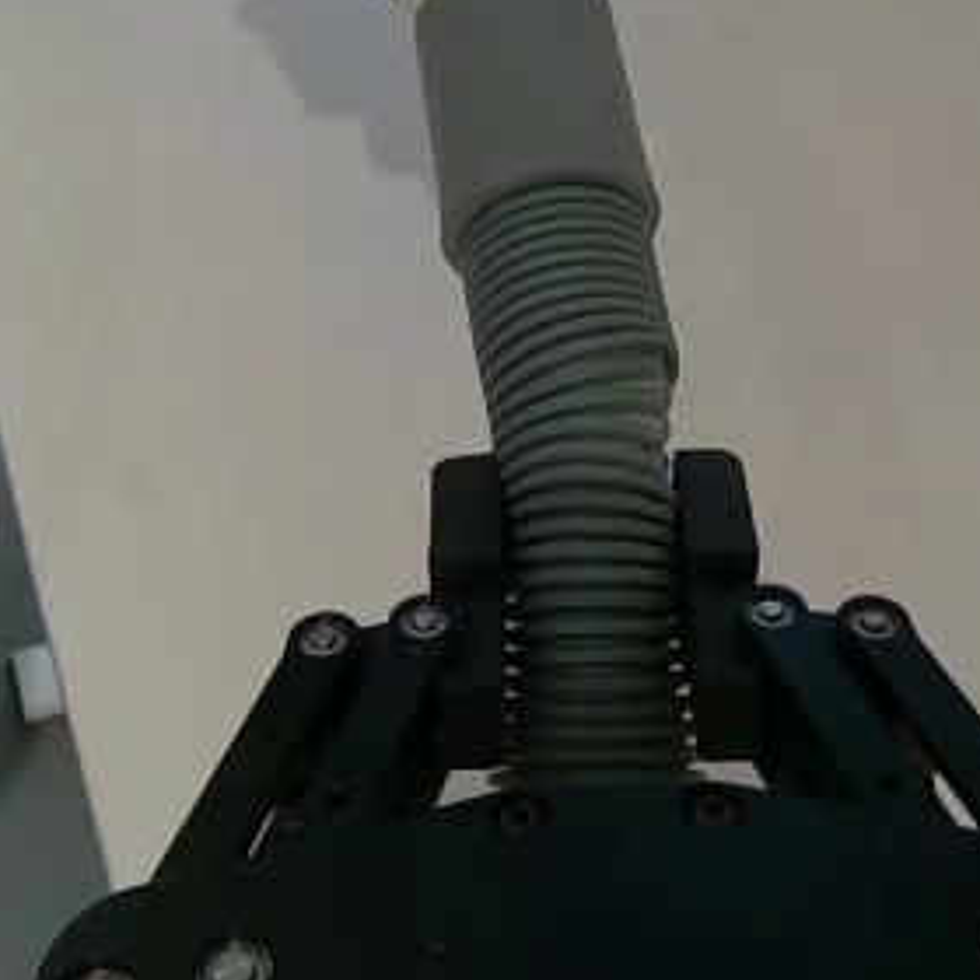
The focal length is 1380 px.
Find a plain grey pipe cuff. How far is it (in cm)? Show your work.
Location: (523, 78)
Edge pixels: (427, 118), (624, 82)
Size in pixels = sqrt((624 - 427)**2 + (118 - 82)**2) = 200 px
Actual size ~ 2.7 cm
Depth = focal length * actual size / size in pixels = 1380 * 2.7 / 200 = 18.6 cm
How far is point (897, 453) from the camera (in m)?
0.340
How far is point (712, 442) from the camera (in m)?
0.338
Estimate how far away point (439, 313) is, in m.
0.355
